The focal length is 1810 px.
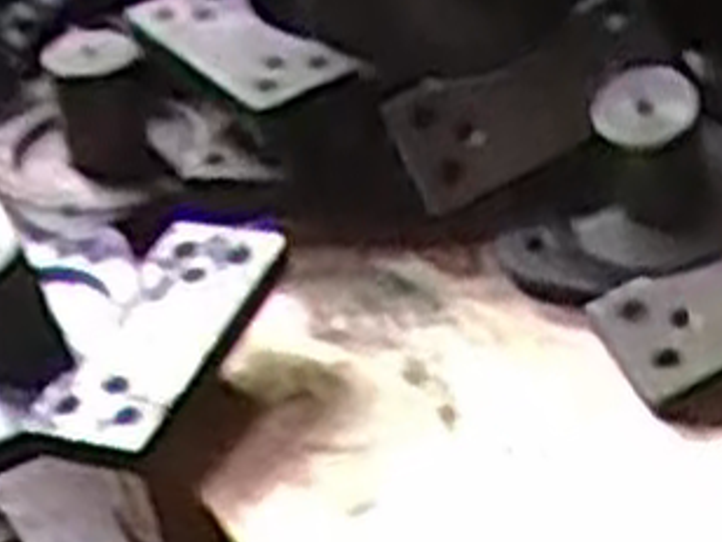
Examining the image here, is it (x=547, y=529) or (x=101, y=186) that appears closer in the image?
(x=547, y=529)

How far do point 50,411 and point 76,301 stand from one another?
0.278 feet

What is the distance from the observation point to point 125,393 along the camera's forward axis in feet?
2.440

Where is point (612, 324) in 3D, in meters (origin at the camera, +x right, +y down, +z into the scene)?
(0.109, 0.023, 0.777)

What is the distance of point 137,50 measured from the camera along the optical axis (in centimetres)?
78.5

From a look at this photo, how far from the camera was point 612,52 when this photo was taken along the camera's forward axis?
81.9 centimetres

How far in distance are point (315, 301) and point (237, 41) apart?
0.120 m

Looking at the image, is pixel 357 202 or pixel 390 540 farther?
pixel 357 202

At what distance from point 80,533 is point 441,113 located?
302mm

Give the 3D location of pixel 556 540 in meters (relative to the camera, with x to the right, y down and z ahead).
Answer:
(0.081, 0.111, 0.736)

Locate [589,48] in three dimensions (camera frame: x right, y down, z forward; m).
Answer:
(0.102, -0.099, 0.812)

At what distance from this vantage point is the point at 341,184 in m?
0.845

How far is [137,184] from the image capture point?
81.8 centimetres

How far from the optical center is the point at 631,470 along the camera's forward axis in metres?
0.751

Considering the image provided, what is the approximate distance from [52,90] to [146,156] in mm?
48

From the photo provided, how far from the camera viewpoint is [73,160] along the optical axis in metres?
0.827

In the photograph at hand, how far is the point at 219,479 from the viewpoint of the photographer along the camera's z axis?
30.52 inches

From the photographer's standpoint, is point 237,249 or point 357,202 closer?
point 237,249

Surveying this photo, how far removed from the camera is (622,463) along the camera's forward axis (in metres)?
0.753

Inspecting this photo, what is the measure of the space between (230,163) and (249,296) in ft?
0.248

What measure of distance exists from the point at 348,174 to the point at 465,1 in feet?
0.327
